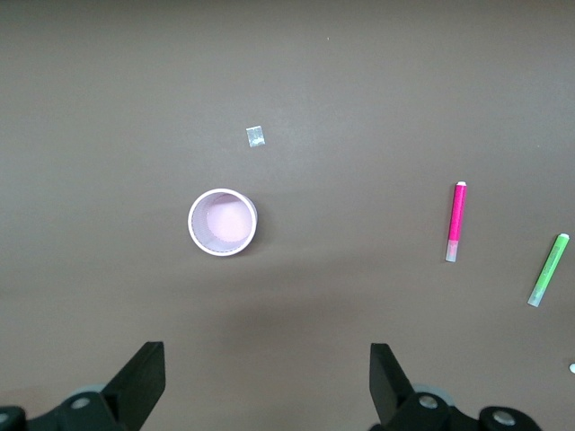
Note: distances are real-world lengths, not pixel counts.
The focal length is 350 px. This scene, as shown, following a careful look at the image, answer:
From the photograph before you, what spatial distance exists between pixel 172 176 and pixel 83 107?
172mm

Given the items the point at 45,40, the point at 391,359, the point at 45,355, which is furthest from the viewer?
the point at 45,355

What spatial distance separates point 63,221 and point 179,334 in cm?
25.9

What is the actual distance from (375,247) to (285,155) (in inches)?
8.20

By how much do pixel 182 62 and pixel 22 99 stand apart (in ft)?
0.825

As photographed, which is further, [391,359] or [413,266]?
[413,266]

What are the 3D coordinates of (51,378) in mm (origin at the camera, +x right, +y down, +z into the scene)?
(-395, 264, 572)

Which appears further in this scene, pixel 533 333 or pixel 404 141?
pixel 533 333

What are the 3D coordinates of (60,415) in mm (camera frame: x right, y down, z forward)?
(-66, 56, 99)

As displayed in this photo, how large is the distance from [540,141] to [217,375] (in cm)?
65.8

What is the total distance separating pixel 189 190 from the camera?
21.72 inches

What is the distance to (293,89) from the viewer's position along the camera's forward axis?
542 mm

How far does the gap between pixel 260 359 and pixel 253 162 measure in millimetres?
327

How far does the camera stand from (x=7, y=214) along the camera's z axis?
21.48 inches

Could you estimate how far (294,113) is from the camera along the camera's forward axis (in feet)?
1.791

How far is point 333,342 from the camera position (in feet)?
1.910

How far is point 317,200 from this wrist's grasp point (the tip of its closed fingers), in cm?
41.0

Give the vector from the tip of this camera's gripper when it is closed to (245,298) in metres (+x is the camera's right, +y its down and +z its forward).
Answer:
(-0.063, 0.067, 0.406)

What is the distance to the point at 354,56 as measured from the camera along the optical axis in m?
0.541

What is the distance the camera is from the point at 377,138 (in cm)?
55.4

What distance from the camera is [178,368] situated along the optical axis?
578mm

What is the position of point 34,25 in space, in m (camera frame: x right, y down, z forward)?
(-0.384, -0.292, 0.521)

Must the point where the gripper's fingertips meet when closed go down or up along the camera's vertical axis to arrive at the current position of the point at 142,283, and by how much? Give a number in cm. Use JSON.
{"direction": "down", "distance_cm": 4.1}

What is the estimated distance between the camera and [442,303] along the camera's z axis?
583mm

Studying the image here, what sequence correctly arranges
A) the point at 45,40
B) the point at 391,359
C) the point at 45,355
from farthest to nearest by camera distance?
the point at 45,355
the point at 45,40
the point at 391,359

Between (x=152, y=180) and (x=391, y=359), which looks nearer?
(x=391, y=359)

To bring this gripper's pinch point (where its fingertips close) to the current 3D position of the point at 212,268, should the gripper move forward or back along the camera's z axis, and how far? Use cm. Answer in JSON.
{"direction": "forward", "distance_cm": 40.0}
